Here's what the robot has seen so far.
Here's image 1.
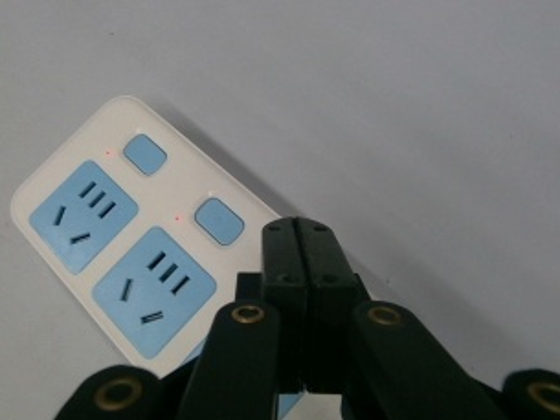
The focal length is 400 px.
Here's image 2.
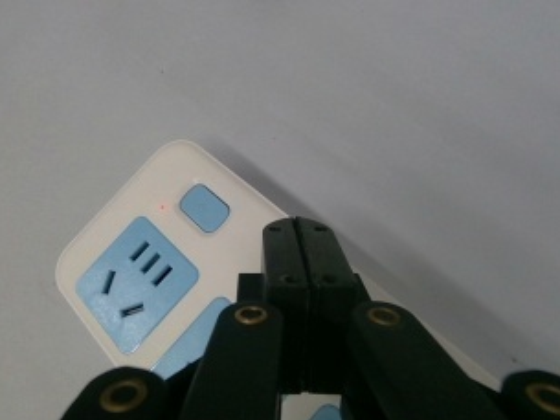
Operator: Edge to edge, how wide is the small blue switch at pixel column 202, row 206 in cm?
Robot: I'd estimate 1.1 centimetres.
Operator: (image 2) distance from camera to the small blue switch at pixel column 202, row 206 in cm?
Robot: About 13.2 centimetres from the camera.
